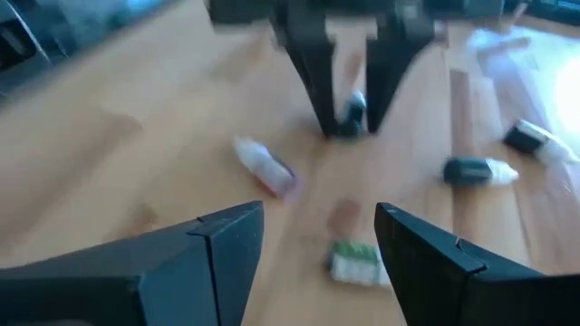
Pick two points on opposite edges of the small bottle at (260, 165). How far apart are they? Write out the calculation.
Real size ≈ 1.6 cm
Edges: (253, 174), (271, 155)
Size in pixels = √((271 - 253)² + (174 - 155)²) = 26 px
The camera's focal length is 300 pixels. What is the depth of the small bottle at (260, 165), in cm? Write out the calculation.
Depth = focal length × real size / size in pixels = 300 × 1.6 / 26 = 18.5 cm
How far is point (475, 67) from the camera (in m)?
0.317
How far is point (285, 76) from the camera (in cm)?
26.3
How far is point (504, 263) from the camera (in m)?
0.062
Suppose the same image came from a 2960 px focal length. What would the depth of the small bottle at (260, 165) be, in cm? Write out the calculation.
Depth = focal length × real size / size in pixels = 2960 × 1.6 / 26 = 182.2 cm
